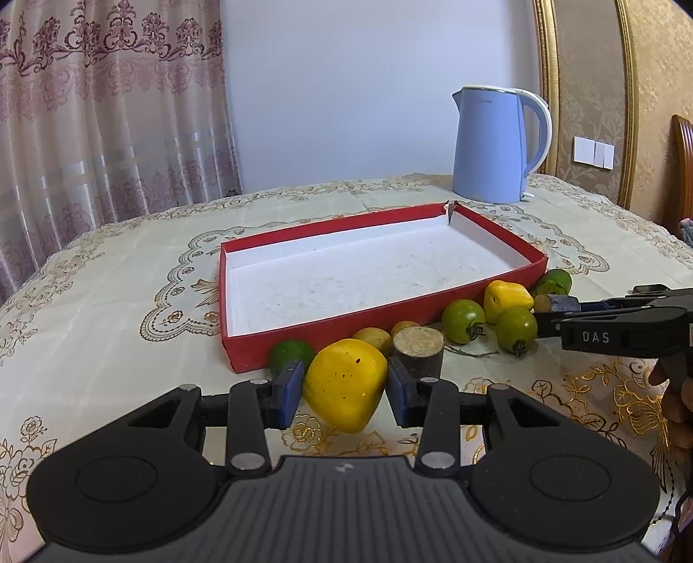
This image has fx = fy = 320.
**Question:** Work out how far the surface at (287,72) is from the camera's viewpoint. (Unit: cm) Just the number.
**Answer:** 109.0

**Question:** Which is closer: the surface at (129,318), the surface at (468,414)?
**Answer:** surface at (468,414)

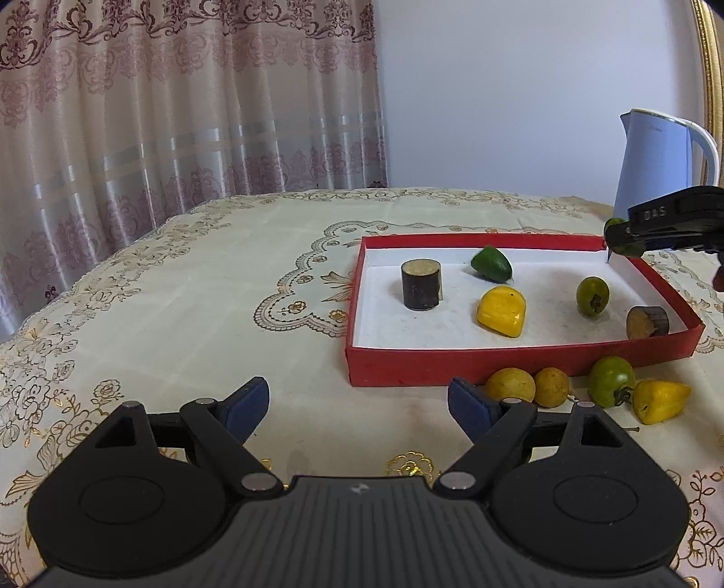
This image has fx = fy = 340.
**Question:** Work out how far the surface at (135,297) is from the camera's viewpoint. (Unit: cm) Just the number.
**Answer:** 35.1

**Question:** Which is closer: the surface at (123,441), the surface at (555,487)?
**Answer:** surface at (555,487)

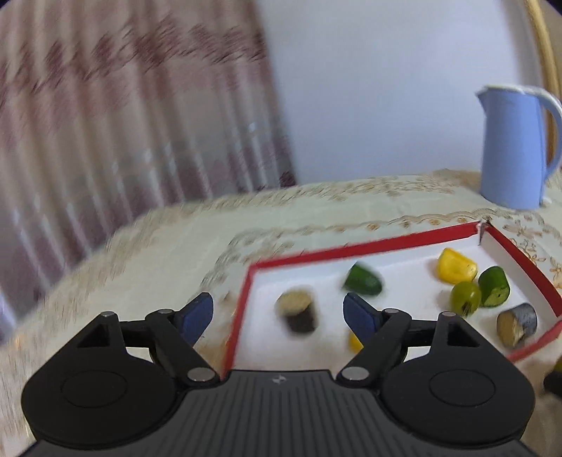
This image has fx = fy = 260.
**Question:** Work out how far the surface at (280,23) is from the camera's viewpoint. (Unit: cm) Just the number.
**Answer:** 99.7

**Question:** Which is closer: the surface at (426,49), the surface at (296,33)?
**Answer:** surface at (426,49)

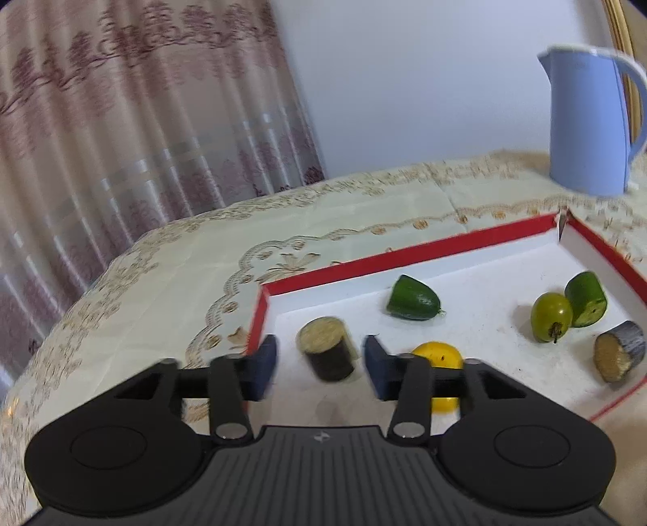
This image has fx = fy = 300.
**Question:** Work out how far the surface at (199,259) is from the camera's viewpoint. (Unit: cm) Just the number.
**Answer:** 44.7

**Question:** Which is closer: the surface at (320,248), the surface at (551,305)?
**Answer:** surface at (551,305)

